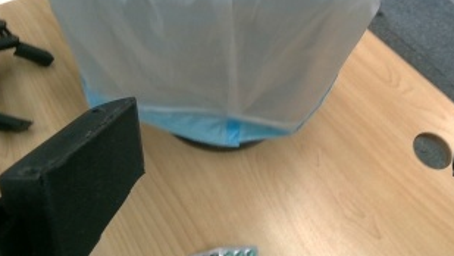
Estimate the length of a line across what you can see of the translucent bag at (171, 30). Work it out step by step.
True size ≈ 18.2 cm
Edge pixels: (62, 30), (365, 30)
Size in the image = 365 − 62 = 303 px
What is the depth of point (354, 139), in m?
0.401
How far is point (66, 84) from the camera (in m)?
0.416
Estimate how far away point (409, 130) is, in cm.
41.3
